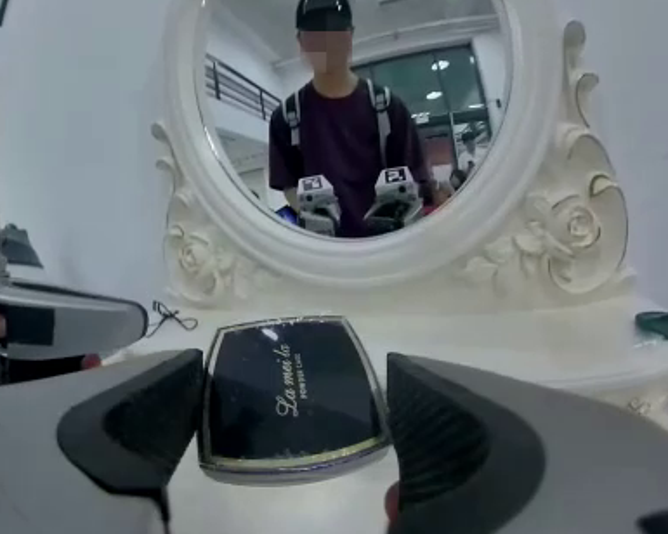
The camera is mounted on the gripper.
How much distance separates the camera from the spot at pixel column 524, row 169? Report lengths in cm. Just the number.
24.2
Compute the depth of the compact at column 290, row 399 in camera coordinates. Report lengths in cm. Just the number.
9.0
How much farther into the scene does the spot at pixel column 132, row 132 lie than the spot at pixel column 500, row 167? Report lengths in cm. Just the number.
13.9
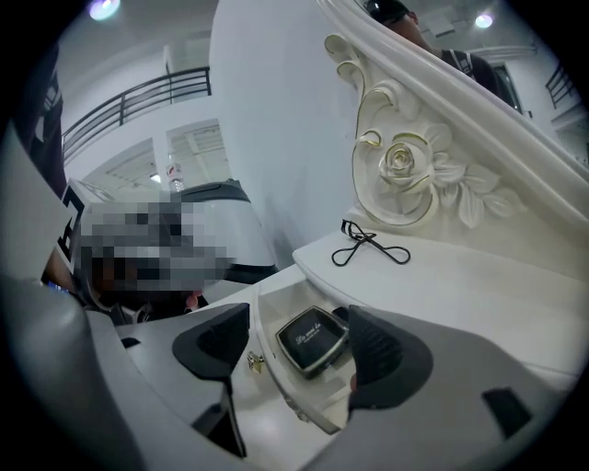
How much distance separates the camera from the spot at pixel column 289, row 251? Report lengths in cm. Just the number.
71.3
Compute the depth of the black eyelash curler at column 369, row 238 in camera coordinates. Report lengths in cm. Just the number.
16.4
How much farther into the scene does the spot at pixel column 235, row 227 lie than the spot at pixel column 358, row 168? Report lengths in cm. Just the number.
27.8
